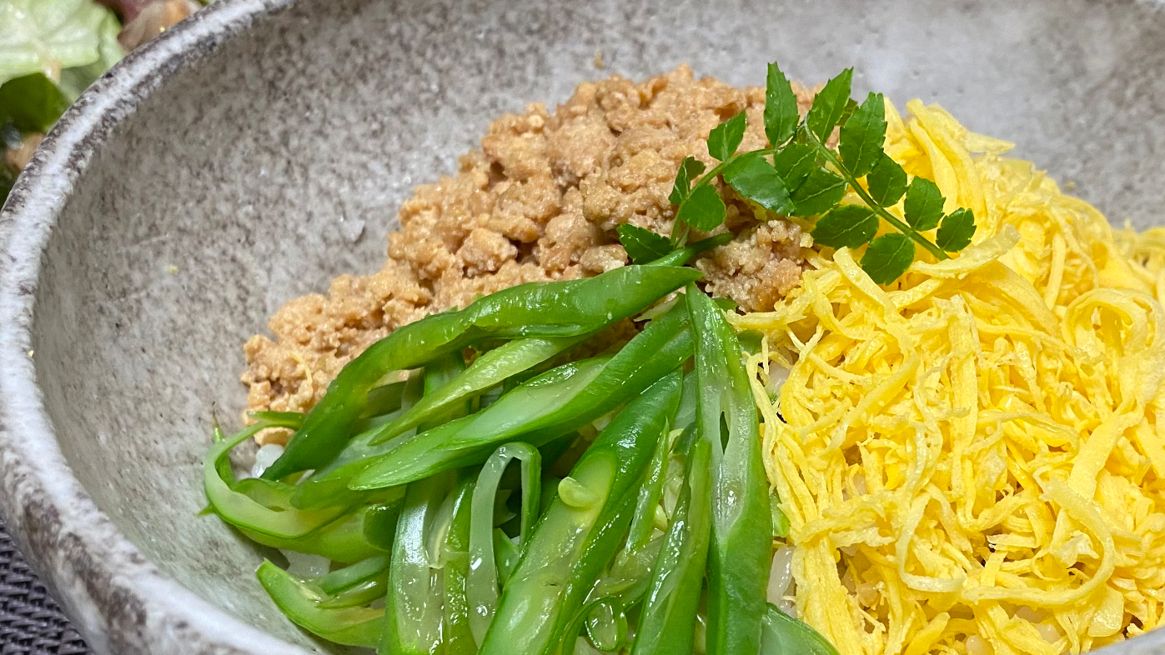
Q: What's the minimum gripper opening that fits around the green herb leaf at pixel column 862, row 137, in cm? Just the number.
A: 0.5
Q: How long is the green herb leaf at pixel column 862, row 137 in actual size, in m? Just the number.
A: 0.011
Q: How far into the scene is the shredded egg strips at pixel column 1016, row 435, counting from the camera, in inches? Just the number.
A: 9.4
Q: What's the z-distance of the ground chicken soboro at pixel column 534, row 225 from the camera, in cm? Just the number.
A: 26.1
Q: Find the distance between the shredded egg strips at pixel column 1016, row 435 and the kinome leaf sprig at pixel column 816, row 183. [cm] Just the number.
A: 4.0
